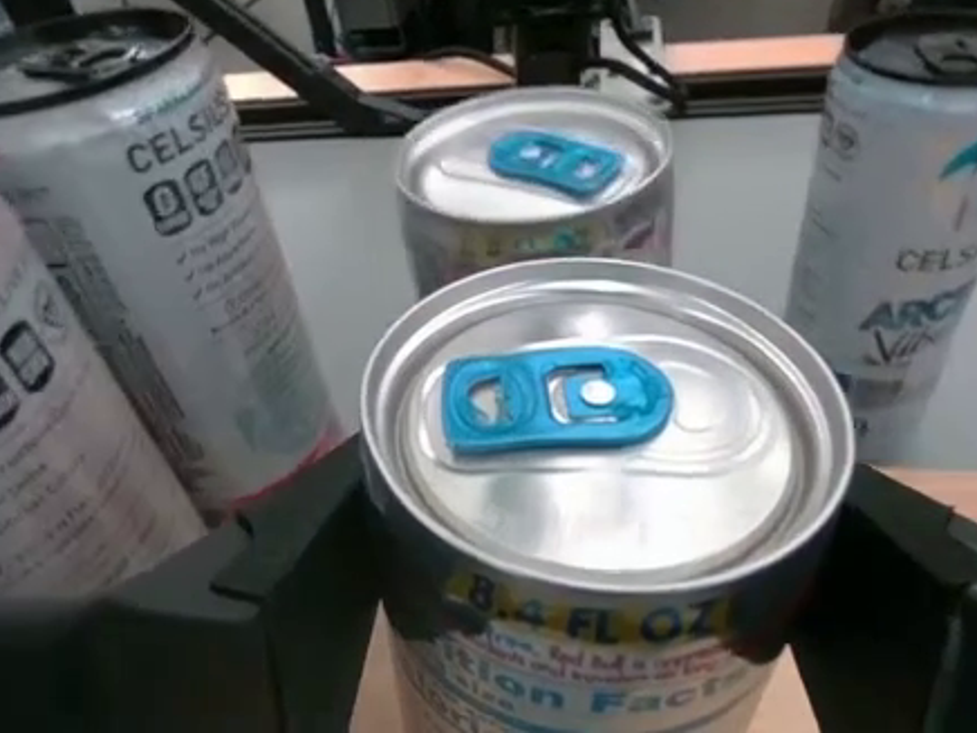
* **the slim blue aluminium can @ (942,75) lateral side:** right
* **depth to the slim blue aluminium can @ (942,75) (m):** 0.195
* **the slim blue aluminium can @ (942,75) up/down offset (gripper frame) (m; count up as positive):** 0.053
